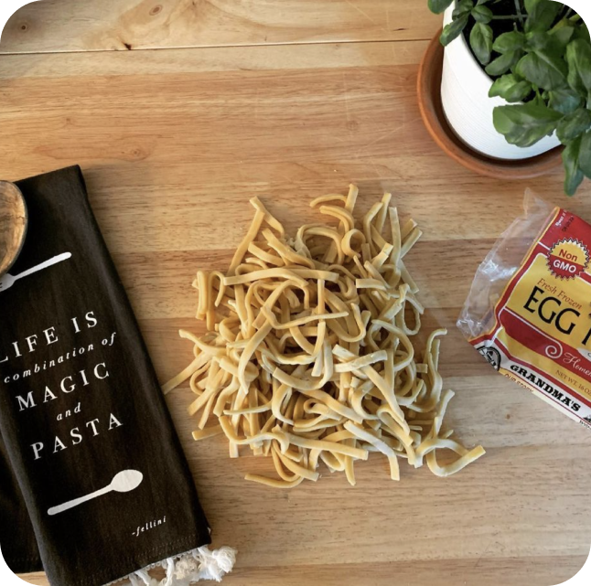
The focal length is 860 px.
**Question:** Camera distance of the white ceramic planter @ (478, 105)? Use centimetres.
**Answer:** It's 75.0 centimetres away.

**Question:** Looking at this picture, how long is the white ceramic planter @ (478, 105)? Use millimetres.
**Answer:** 141 millimetres or so.

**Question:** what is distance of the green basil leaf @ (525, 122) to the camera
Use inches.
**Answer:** The camera is 25.3 inches from the green basil leaf @ (525, 122).

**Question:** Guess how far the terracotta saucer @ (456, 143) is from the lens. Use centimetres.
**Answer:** About 82.9 centimetres.

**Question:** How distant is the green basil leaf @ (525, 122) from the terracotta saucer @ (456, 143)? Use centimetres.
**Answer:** Best guess: 18.7 centimetres.

